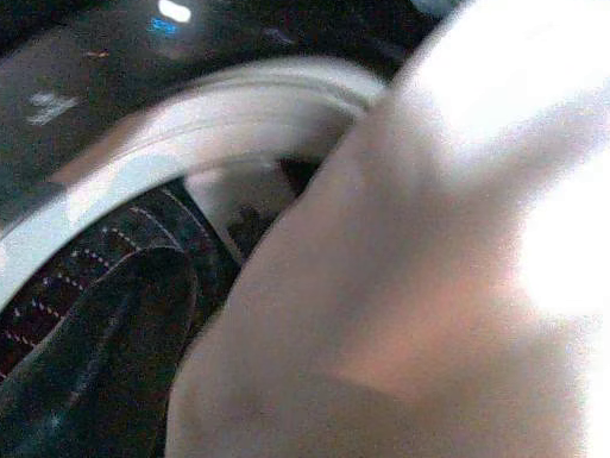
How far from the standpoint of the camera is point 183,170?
15.20 inches

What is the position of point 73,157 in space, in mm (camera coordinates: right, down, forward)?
(-155, -47, 317)

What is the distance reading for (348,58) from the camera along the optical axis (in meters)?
0.35

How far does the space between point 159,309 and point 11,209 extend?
0.939 feet

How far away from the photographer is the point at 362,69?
353mm

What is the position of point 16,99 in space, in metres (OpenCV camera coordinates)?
(-0.165, -0.074, 0.270)

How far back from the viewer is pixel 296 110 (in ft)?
1.26

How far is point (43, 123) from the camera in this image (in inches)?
11.36

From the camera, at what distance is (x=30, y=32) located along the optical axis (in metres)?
0.26

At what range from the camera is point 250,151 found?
15.90 inches

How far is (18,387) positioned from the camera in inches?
2.48

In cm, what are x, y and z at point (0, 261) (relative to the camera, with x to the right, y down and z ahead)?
(-21.1, 2.2, 32.9)

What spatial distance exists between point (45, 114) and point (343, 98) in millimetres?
211

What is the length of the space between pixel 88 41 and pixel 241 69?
110mm

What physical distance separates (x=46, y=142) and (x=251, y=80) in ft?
0.48

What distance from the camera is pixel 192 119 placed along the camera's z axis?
358mm

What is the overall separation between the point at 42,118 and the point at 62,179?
0.05 metres
